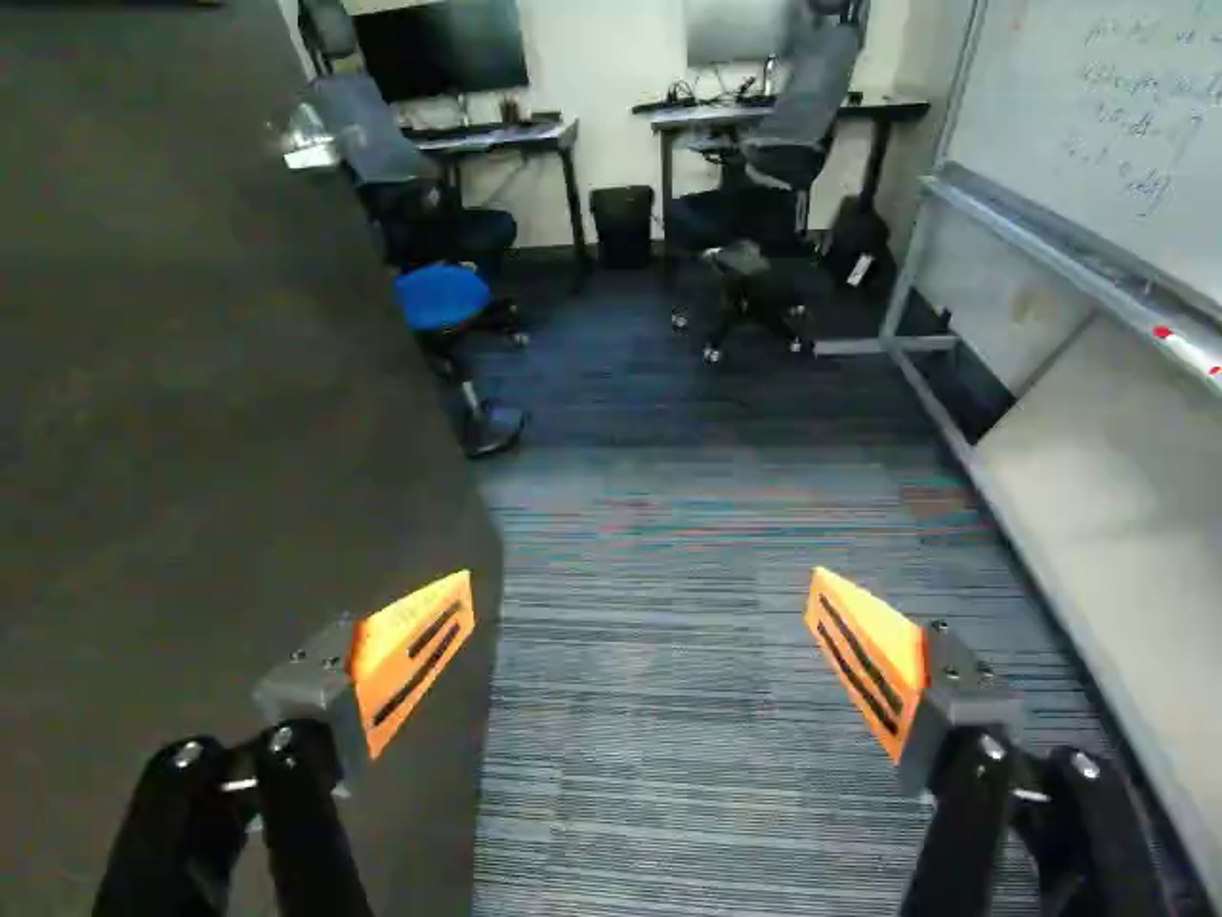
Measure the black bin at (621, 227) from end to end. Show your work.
Actual size ≈ 31.8 cm
Edge pixels: (596, 227), (650, 227)
Size in pixels = 650 − 596 = 54 px
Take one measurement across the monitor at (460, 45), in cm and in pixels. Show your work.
Actual size ≈ 80.0 cm
Edge pixels: (363, 57), (520, 39)
Size in pixels = √((520 − 363)² + (57 − 39)²) = 158 px
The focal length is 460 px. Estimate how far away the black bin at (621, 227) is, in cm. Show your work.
Depth = focal length × actual size ÷ size in pixels = 460 × 31.8 ÷ 54 = 270.9 cm
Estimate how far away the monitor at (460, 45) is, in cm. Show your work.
Depth = focal length × actual size ÷ size in pixels = 460 × 80.0 ÷ 158 = 232.9 cm
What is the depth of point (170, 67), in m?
0.370
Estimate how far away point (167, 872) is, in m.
0.077
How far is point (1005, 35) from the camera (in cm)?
107.4
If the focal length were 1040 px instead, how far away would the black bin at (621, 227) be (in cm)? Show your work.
Depth = focal length × actual size ÷ size in pixels = 1040 × 31.8 ÷ 54 = 612.4 cm
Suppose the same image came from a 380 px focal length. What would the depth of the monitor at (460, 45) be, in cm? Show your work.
Depth = focal length × actual size ÷ size in pixels = 380 × 80.0 ÷ 158 = 192.4 cm
